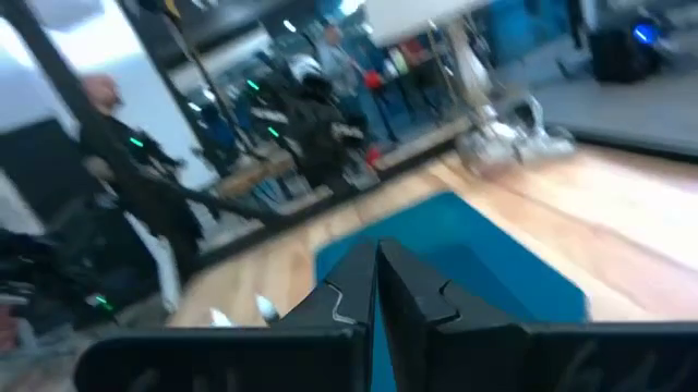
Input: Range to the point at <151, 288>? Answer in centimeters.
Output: 77.9 centimeters
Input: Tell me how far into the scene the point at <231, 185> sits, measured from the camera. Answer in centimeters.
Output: 174.9 centimeters
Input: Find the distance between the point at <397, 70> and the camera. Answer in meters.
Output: 4.464 meters
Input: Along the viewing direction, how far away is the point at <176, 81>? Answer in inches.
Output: 139.3 inches
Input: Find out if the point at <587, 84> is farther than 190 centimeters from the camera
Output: yes
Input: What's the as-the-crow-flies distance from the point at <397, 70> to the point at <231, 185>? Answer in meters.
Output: 3.341 meters
